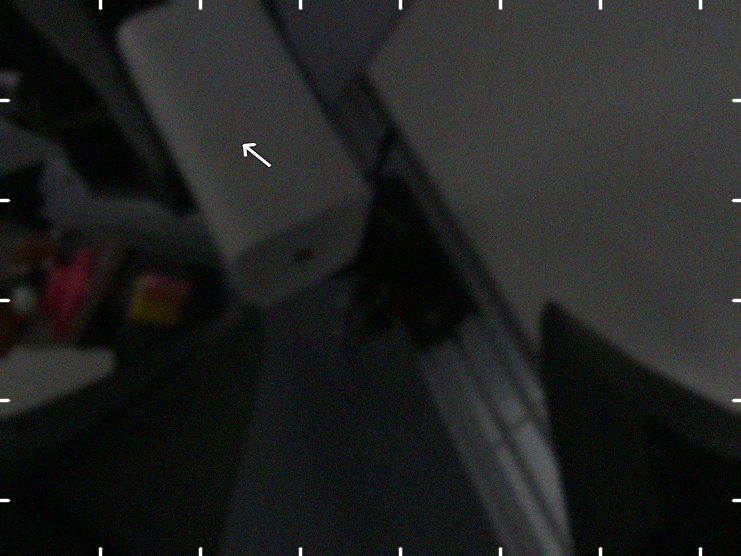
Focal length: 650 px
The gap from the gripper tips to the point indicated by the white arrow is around fifty-two millimetres.
